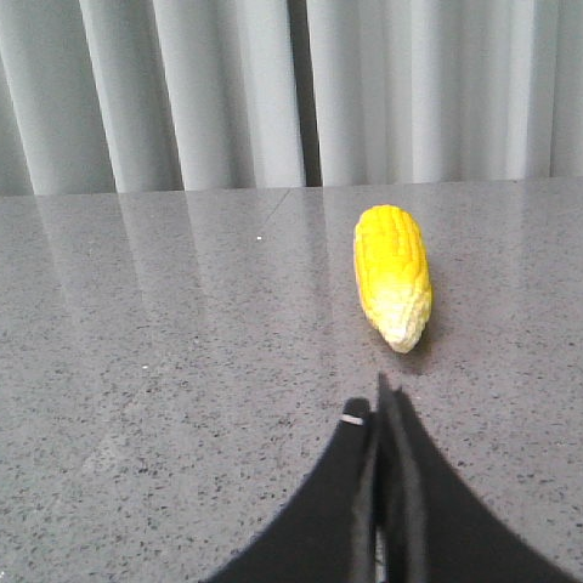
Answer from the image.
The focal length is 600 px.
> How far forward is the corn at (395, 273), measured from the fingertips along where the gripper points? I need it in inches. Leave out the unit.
9.0
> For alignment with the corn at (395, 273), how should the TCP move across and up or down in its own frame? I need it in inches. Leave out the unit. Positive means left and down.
[-0.4, 1.9]
